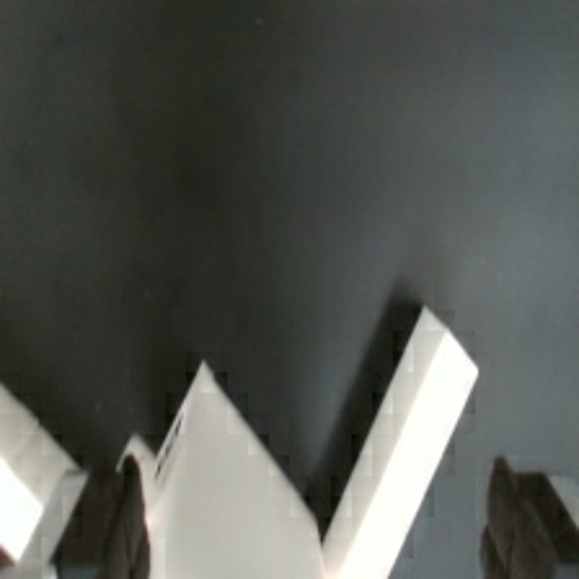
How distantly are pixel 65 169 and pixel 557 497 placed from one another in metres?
0.218

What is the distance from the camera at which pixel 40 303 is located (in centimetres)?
21.4

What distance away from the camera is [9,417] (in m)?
0.207

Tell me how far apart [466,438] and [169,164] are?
188 millimetres

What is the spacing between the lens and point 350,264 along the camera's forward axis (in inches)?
8.80

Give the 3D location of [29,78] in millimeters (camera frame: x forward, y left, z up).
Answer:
(202, 131, 57)

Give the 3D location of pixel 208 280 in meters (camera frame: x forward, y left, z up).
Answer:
(0.219, 0.046, 0.001)

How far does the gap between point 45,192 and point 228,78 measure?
0.099m

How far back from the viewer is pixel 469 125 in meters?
0.220

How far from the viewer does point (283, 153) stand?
8.46 inches

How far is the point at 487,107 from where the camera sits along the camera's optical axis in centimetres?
22.0

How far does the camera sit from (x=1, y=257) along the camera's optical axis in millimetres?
210

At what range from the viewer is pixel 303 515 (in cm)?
22.6

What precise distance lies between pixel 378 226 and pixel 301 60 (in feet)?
0.212

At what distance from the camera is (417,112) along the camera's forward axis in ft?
0.715

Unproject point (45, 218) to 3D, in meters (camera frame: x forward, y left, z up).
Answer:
(0.210, 0.127, 0.019)

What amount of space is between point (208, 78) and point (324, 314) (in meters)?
0.093

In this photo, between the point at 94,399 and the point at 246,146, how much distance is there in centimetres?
11.2
